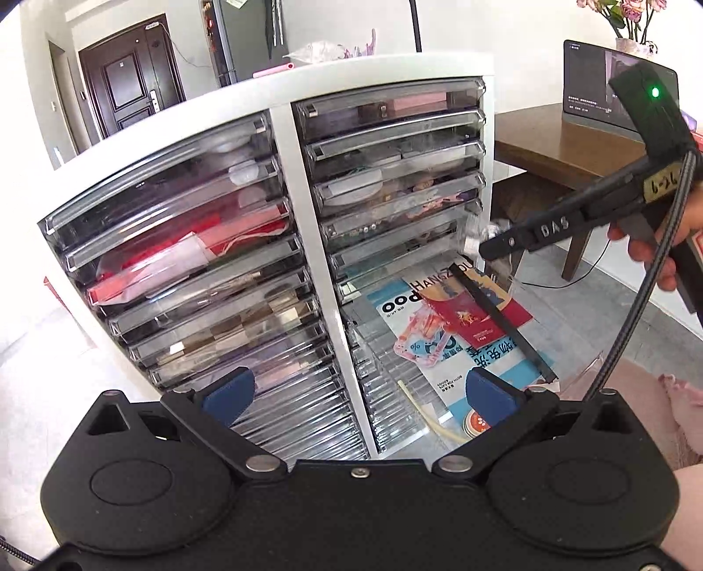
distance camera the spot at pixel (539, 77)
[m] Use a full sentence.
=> The photo places the spot at pixel (539, 77) at a depth of 0.904 metres.
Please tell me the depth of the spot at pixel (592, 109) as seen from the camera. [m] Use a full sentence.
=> The depth of the spot at pixel (592, 109) is 0.488 metres.
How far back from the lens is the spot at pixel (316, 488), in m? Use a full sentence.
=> The spot at pixel (316, 488) has a depth from the camera of 0.053 metres.
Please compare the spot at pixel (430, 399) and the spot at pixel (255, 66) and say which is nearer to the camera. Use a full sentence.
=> Of the spot at pixel (430, 399) and the spot at pixel (255, 66), nearest the camera position is the spot at pixel (430, 399).
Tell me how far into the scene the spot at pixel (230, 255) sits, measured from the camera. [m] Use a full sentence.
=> From the lens, the spot at pixel (230, 255) is about 0.313 metres away.
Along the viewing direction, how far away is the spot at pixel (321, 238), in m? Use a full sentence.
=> The depth of the spot at pixel (321, 238) is 0.346 metres.
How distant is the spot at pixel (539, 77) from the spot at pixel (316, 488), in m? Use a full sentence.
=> The spot at pixel (316, 488) and the spot at pixel (539, 77) are 1.369 metres apart.
